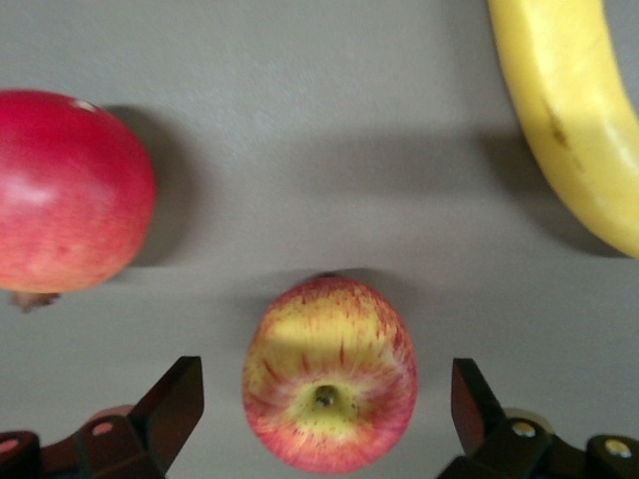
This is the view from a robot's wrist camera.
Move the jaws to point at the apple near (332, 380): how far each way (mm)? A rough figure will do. right 2 and up 4
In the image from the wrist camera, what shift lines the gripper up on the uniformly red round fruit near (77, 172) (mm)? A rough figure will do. left 84 and up 81
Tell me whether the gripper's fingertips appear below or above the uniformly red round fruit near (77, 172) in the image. below
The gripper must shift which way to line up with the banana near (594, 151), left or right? right
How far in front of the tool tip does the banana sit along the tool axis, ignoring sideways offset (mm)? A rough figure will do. 7
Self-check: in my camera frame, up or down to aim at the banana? up
